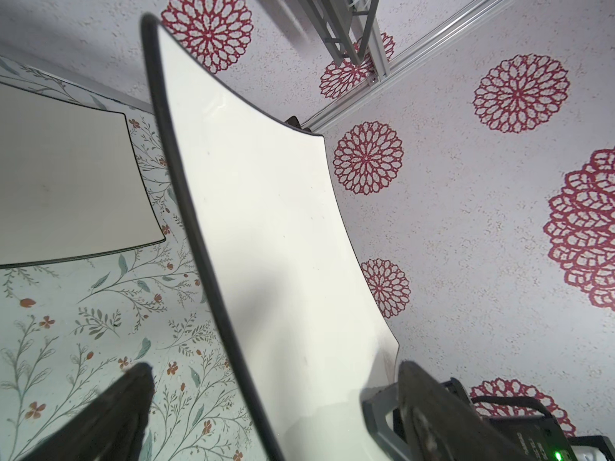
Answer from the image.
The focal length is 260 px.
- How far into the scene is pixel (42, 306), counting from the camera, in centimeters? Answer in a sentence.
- Pixel (42, 306) is at a depth of 24.7 cm.
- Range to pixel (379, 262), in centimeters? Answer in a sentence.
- Looking through the camera, pixel (379, 262) is about 82.8 cm away.
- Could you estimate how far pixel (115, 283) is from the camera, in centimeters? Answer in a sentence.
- The distance from the camera to pixel (115, 283) is 31.9 cm.
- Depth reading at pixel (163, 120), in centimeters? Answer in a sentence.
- In camera coordinates, pixel (163, 120) has a depth of 6.9 cm.
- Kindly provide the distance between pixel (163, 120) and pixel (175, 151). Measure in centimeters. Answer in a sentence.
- Measured in 3D, the distance from pixel (163, 120) to pixel (175, 151) is 0.8 cm.
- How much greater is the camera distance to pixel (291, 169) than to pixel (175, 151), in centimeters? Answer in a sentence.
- Along the optical axis, pixel (291, 169) is offset behind pixel (175, 151) by 9.2 cm.
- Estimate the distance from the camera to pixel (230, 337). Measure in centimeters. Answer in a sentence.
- Pixel (230, 337) lies at roughly 7.6 cm from the camera.
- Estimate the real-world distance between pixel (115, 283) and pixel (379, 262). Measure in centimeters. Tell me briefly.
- Straight-line distance, pixel (115, 283) to pixel (379, 262): 69.4 cm.
